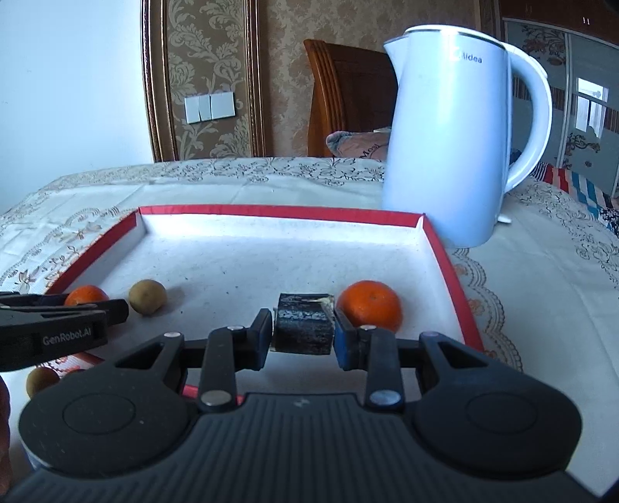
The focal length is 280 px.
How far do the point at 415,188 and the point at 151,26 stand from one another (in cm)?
90.5

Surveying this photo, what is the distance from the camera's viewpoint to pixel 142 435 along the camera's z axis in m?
0.040

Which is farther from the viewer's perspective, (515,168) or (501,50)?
(515,168)

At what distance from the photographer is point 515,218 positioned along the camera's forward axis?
0.329 meters

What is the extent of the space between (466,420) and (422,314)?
16.2cm

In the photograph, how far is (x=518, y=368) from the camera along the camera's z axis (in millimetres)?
144

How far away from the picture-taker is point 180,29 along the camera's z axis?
669 mm

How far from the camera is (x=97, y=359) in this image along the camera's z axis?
0.133 m

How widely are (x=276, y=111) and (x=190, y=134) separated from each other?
1.210 feet

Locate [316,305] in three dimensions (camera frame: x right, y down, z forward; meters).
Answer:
(0.007, 0.028, 0.130)

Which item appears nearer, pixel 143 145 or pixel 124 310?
pixel 124 310

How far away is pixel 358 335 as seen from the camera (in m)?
0.097

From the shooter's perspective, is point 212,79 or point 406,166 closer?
point 406,166

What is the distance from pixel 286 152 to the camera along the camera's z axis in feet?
3.806

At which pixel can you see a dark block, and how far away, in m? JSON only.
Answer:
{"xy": [303, 328], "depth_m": 0.124}

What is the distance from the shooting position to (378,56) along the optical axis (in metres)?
1.136

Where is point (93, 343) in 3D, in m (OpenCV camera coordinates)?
(-0.115, 0.055, 0.123)

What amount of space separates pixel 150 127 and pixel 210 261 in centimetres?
74.9
